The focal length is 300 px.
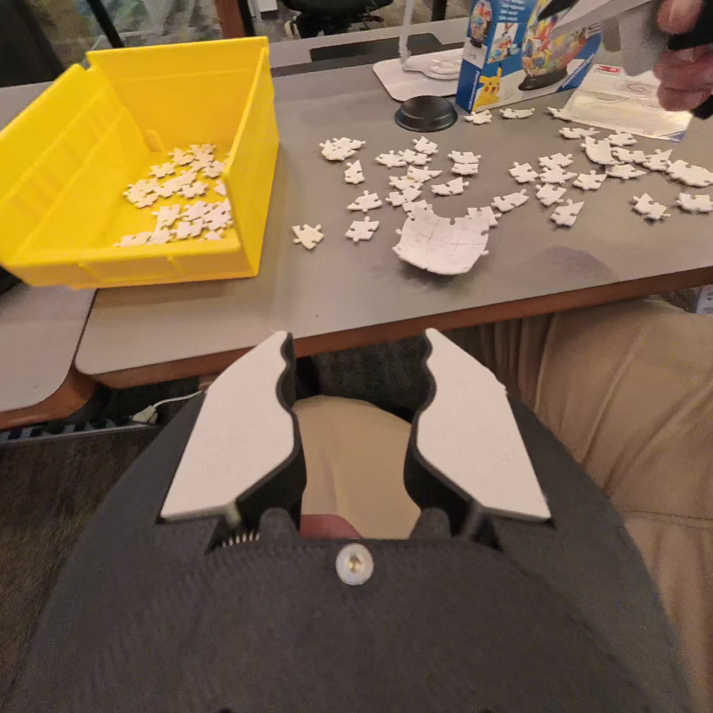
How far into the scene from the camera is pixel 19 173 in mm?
264

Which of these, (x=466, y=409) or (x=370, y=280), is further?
(x=370, y=280)

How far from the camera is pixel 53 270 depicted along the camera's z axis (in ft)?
0.842

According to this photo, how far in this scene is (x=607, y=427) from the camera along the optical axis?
254 mm

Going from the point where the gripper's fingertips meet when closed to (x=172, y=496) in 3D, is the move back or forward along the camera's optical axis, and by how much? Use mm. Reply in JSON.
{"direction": "back", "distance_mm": 80}

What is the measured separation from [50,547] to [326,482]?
1.071m

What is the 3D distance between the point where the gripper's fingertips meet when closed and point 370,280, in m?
0.160

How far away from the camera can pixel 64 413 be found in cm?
28.0

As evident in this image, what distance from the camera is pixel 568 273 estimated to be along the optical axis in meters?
0.280

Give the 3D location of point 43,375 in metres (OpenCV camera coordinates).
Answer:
(-0.282, 0.018, 0.269)

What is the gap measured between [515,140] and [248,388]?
491 millimetres

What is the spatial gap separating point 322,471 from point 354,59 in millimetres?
732

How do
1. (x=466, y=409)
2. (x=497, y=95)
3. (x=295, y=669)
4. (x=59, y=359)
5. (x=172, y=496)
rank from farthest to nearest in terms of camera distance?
(x=497, y=95) → (x=59, y=359) → (x=466, y=409) → (x=172, y=496) → (x=295, y=669)

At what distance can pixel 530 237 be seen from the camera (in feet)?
1.006

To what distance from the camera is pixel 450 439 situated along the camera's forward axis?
0.247 ft

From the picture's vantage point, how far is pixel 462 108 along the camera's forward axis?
1.474 ft

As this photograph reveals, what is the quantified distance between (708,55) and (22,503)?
1512 millimetres

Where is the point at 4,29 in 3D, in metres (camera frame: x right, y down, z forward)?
(-0.839, -0.778, 0.712)

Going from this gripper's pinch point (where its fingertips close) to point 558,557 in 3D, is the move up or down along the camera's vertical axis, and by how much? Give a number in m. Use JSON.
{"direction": "down", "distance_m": 0.046}

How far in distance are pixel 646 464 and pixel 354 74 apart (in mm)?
694

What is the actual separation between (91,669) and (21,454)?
4.507ft

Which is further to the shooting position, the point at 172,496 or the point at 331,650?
the point at 172,496

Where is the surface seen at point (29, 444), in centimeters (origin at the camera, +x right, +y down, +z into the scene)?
(-103.6, 27.9, 94.8)

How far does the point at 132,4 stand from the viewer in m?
3.372

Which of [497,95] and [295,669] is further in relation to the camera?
[497,95]

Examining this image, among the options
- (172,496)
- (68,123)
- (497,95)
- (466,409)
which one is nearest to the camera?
(172,496)

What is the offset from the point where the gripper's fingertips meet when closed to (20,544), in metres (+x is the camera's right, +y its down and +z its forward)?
(-0.909, 0.521, 0.667)
